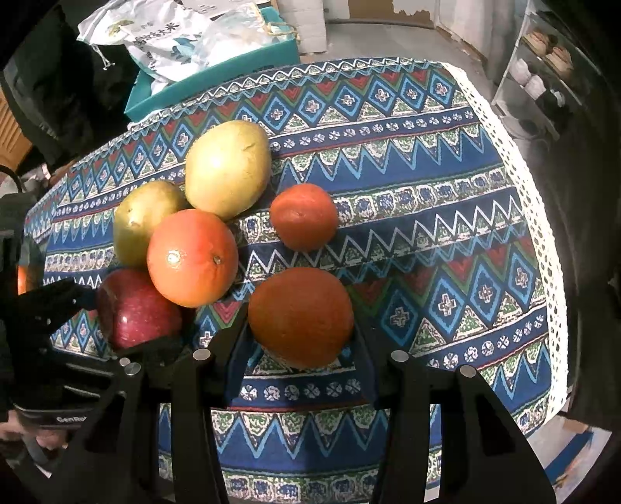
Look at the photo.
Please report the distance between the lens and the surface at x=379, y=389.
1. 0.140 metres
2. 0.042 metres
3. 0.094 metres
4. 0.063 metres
4.
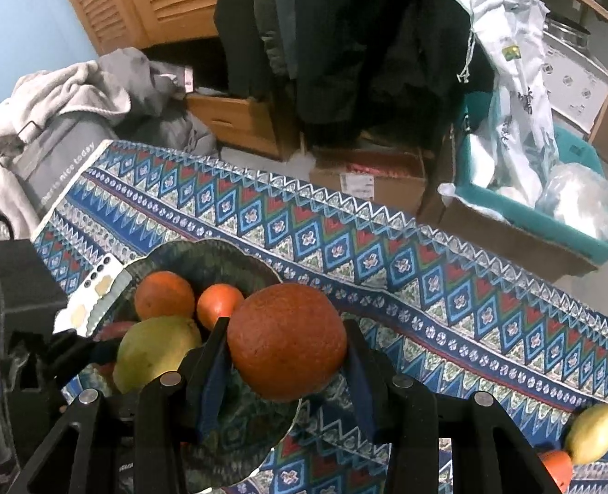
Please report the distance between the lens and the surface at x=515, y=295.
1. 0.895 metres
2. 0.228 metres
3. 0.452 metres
2.
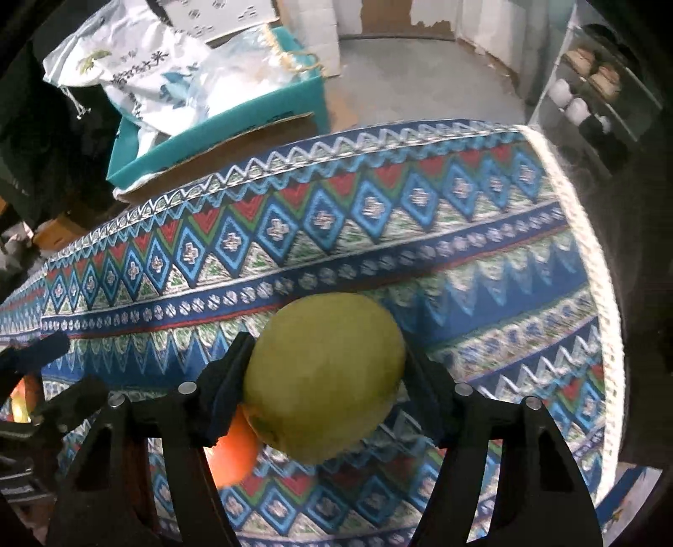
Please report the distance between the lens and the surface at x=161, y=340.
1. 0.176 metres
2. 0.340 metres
1.
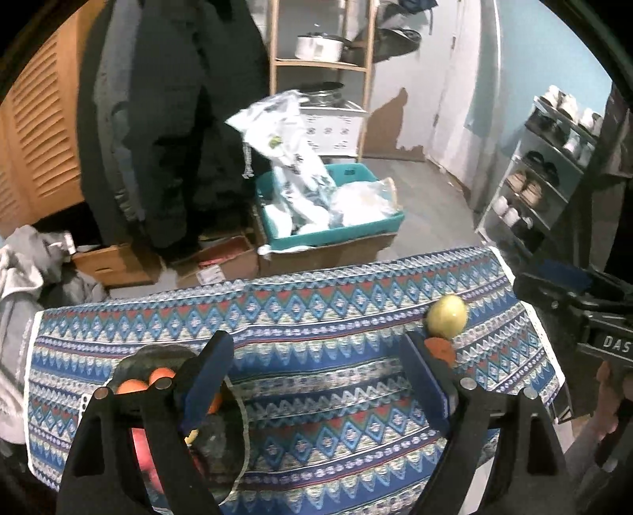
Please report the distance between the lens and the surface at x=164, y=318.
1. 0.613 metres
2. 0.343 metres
2.
